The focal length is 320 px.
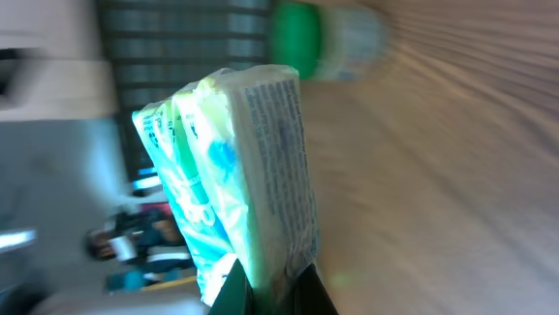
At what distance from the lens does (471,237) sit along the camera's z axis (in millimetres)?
220

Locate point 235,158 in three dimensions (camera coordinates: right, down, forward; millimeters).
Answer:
(-9, 0, 69)

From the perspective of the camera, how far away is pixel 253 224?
0.072m

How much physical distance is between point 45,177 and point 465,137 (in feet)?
6.178

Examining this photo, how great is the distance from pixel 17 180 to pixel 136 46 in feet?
5.126

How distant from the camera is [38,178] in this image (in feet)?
5.134

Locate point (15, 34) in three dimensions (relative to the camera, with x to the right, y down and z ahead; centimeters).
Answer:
(-53.6, -25.1, 64.4)

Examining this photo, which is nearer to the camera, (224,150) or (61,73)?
(224,150)

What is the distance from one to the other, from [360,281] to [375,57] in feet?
0.814

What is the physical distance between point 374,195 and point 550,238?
0.162m

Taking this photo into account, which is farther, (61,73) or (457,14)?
(61,73)

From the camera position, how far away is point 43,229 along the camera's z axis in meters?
1.670

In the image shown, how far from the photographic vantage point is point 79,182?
5.398 ft

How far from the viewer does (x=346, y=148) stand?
36.9cm

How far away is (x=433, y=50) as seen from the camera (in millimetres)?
238

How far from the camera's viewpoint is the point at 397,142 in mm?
284

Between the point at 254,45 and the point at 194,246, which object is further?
the point at 254,45

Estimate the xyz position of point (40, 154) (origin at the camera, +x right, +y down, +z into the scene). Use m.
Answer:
(-1.156, -0.014, 1.523)

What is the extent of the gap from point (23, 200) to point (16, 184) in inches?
3.56

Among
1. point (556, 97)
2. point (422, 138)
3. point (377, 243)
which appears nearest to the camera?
point (556, 97)

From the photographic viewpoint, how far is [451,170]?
0.230 meters

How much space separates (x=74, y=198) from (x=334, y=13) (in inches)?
72.21

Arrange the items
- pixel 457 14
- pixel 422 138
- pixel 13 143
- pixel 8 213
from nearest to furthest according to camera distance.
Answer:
pixel 457 14 < pixel 422 138 < pixel 13 143 < pixel 8 213
